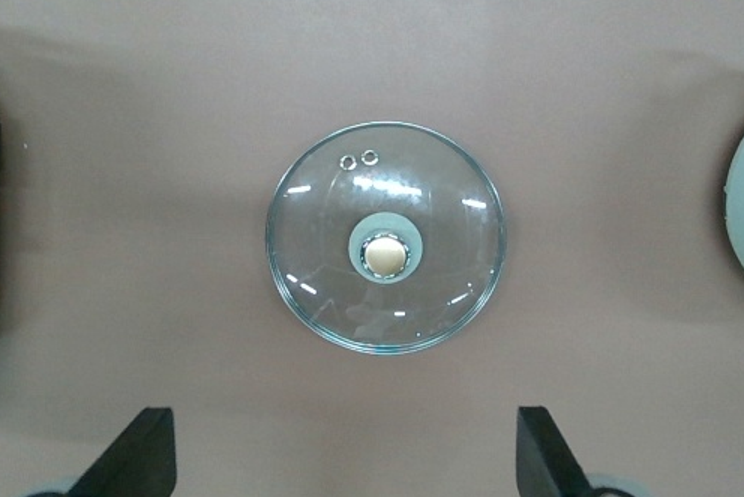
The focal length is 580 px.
[request] What's the straight-line gap from fingertip to the lid?
[reply] 347 mm
